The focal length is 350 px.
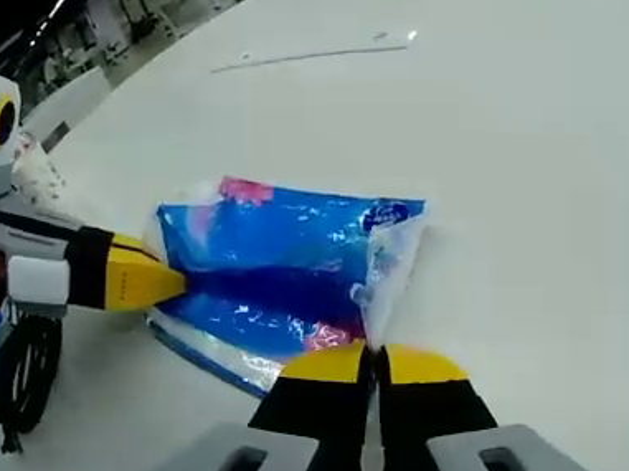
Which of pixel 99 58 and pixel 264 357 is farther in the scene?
pixel 99 58

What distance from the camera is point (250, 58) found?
42.5 centimetres

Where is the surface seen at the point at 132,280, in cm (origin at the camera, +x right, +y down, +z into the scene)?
(-9.0, 2.4, 15.5)

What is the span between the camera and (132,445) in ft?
0.447

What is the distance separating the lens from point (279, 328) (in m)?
0.144

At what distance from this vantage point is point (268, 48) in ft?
1.417

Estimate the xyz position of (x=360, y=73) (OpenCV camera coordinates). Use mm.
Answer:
(39, -145, 286)

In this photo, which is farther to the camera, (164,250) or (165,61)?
(165,61)

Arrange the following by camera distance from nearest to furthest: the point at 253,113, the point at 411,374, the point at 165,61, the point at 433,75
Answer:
the point at 411,374
the point at 433,75
the point at 253,113
the point at 165,61

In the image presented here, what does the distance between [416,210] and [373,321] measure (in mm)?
56

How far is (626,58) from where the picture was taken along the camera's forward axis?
0.584ft

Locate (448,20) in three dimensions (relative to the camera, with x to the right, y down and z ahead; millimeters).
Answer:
(146, -242, 317)

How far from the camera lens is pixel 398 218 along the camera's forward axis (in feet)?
0.493

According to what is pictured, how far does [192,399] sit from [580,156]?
236 mm

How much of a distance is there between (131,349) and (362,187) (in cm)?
16.6

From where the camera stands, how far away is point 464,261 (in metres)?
0.140

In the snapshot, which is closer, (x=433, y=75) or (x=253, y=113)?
(x=433, y=75)

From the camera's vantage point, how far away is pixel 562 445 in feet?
0.262

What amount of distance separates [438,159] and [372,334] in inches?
4.40

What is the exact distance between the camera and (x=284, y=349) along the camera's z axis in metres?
0.138

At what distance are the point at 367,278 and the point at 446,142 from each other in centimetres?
11.3

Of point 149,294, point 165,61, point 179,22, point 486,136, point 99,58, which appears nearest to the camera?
point 149,294

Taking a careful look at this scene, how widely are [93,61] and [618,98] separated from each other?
618.3cm
